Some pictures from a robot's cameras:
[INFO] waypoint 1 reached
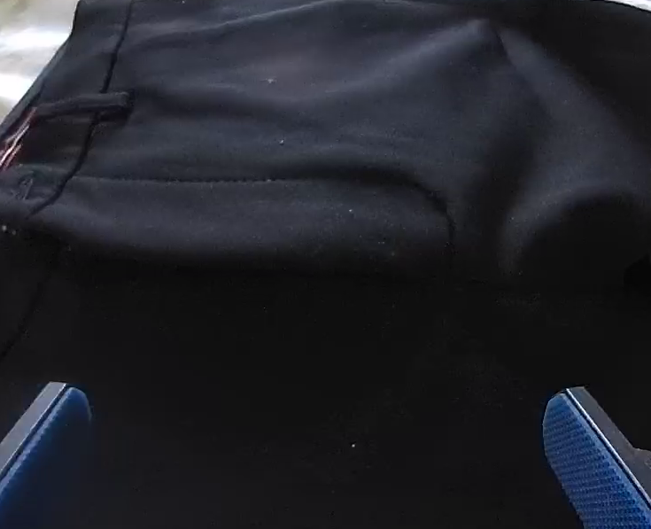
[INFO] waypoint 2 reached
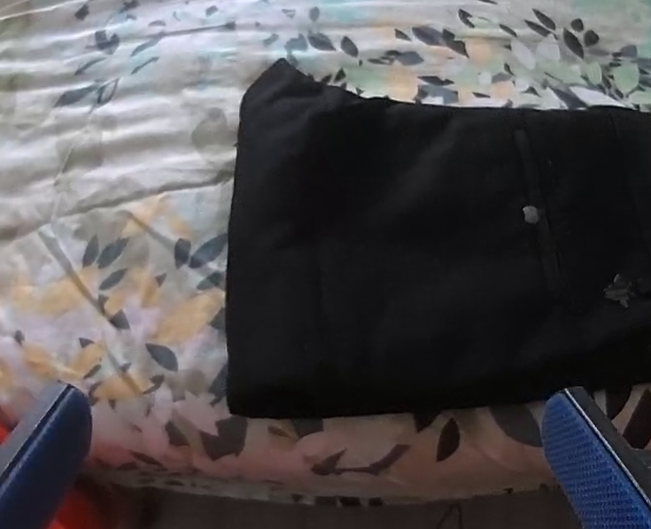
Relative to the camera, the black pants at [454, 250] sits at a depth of 316mm.
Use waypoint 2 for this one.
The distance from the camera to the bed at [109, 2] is 554mm.
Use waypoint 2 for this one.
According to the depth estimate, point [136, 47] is 504mm from the camera.
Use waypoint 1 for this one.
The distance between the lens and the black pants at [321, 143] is 179mm.
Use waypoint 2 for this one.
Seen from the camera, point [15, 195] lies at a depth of 412mm.
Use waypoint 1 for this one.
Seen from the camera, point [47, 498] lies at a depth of 85mm.
